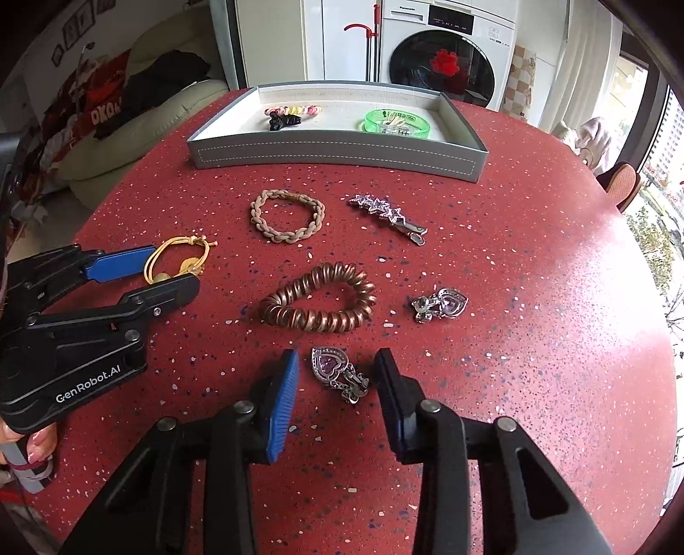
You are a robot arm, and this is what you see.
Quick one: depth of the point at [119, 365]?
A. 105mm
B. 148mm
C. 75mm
C
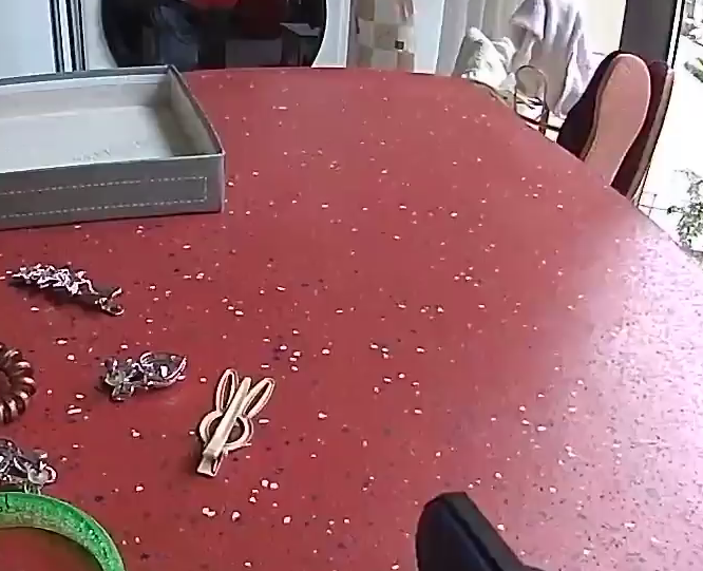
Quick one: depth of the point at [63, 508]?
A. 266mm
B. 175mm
B
